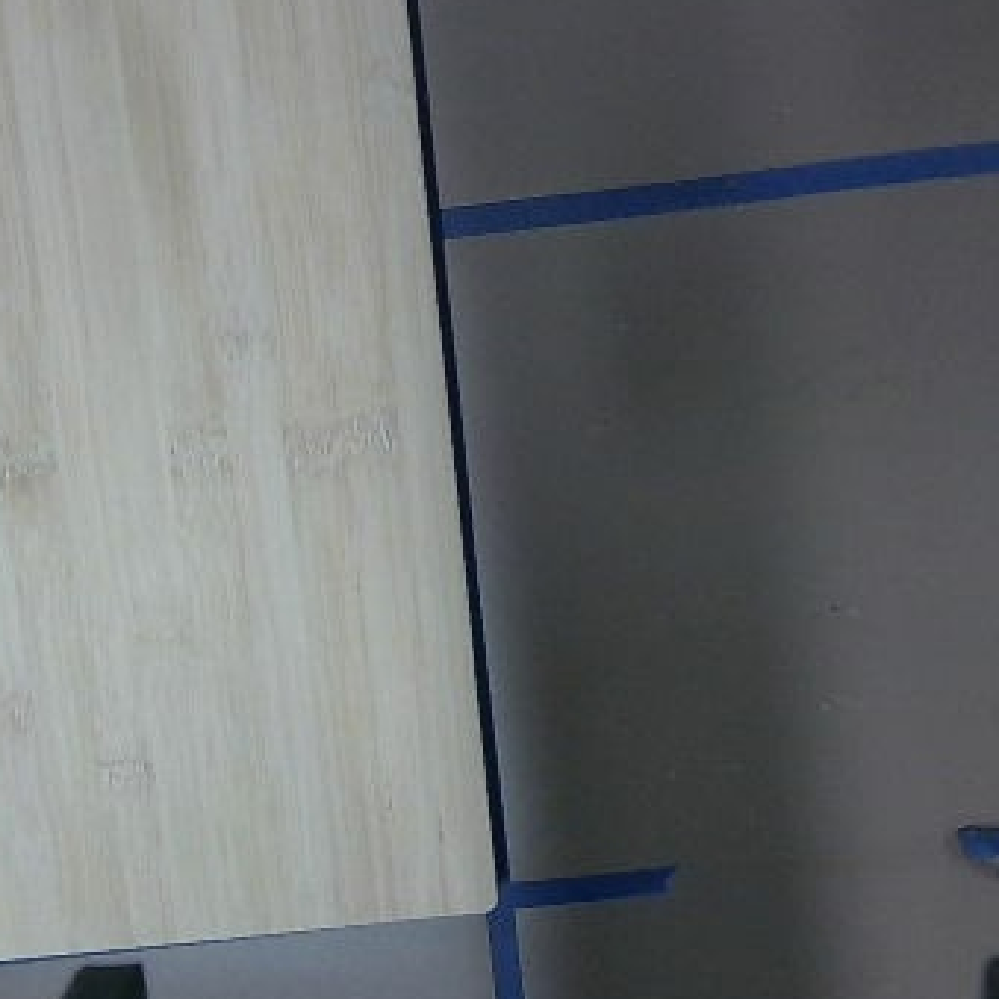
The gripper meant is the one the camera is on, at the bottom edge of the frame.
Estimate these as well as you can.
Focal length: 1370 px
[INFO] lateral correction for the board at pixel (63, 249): Left
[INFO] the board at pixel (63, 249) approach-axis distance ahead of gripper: 29.8 cm
